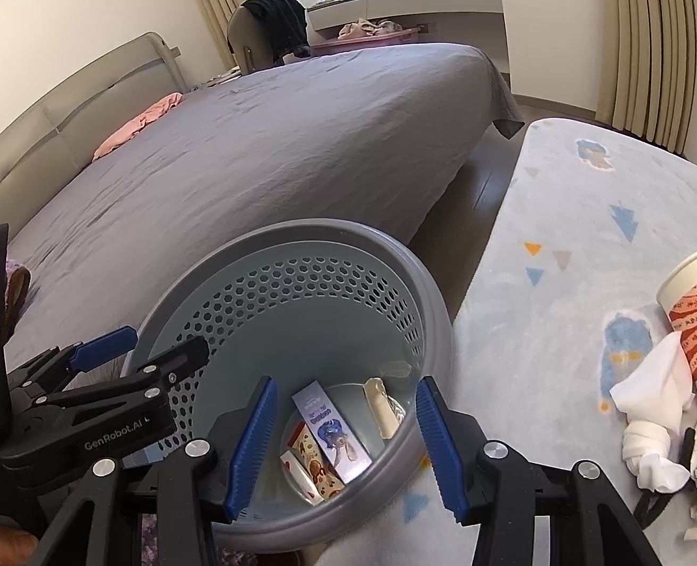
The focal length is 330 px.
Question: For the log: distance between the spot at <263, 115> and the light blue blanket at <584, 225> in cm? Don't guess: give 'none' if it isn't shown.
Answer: 58.1 cm

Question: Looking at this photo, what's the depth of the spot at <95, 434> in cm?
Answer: 8.6 cm

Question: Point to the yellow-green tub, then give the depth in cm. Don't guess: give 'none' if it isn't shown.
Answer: none

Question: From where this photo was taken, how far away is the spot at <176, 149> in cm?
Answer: 62.9 cm

